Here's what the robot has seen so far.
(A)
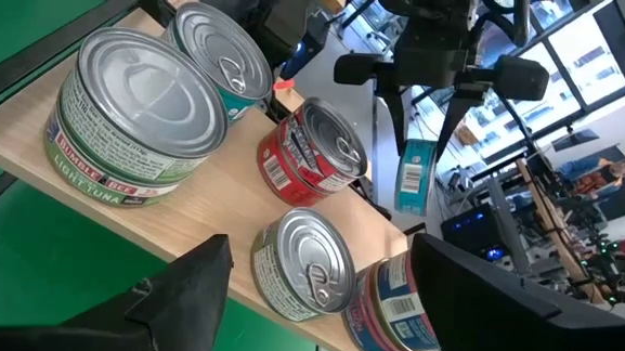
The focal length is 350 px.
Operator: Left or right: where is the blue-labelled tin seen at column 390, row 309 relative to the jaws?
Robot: right
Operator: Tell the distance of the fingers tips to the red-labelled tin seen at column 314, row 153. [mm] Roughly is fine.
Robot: 189 millimeters
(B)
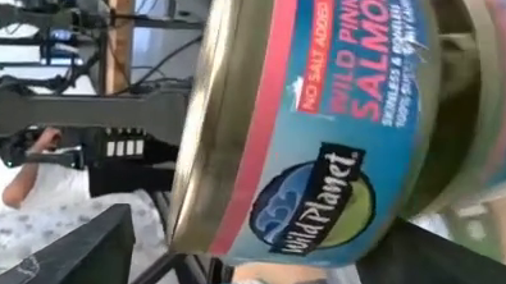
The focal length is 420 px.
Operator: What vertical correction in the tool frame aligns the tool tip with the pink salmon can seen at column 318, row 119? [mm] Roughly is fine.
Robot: 35 millimeters up
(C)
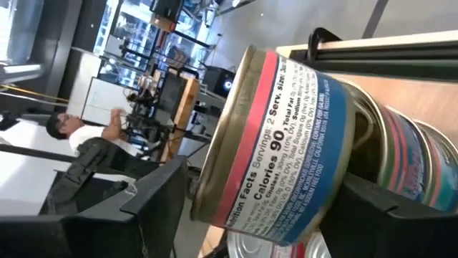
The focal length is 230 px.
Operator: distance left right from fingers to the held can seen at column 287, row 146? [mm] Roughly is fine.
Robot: 9 millimeters right
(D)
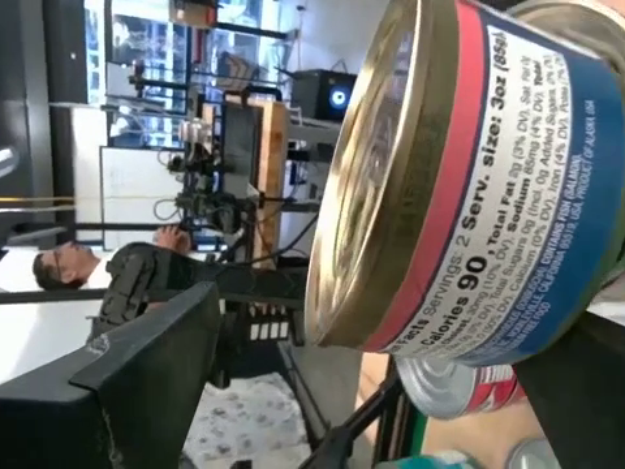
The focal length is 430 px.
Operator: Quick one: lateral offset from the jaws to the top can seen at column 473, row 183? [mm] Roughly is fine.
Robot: 12 millimeters right
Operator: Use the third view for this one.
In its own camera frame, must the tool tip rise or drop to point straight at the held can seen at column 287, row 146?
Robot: up
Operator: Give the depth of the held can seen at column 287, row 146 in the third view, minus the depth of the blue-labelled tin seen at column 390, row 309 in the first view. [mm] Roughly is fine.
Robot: -202 millimeters
